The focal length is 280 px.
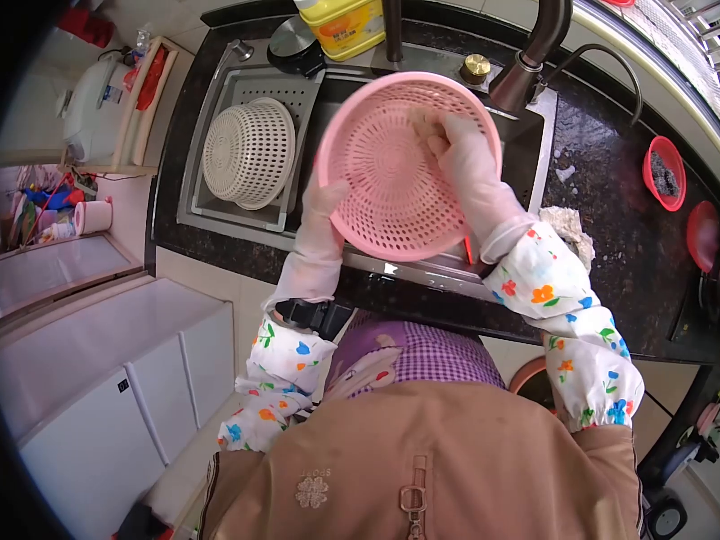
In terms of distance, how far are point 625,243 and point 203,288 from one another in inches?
75.45

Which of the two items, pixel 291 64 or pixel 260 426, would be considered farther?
pixel 291 64

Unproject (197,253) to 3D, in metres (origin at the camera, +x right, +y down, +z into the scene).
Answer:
(-0.367, -0.035, 0.541)

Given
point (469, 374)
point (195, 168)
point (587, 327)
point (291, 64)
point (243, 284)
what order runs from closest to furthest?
point (587, 327) < point (469, 374) < point (291, 64) < point (195, 168) < point (243, 284)

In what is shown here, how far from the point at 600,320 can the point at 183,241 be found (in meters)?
0.756

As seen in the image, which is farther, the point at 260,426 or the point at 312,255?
the point at 312,255

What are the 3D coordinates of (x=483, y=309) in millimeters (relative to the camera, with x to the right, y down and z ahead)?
(222, 72, 460)

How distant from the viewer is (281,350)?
32.4 centimetres

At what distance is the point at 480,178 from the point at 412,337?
253 mm

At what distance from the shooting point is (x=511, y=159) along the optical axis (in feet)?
1.808

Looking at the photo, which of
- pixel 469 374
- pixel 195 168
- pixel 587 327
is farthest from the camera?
pixel 195 168

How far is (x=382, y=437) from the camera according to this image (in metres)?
0.190

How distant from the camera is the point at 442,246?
1.224 feet

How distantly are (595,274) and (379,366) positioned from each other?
0.462 metres

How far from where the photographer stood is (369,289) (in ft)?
1.613

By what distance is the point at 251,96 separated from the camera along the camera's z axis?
50.3 centimetres

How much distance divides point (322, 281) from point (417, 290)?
198 mm

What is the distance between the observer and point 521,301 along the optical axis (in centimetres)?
27.2

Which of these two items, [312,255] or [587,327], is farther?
[312,255]

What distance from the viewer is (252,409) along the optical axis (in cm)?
26.2

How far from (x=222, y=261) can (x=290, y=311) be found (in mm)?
295

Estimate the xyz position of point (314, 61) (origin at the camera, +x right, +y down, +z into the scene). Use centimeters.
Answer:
(-10.2, -39.3, 41.2)

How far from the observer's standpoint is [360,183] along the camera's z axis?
39.0cm
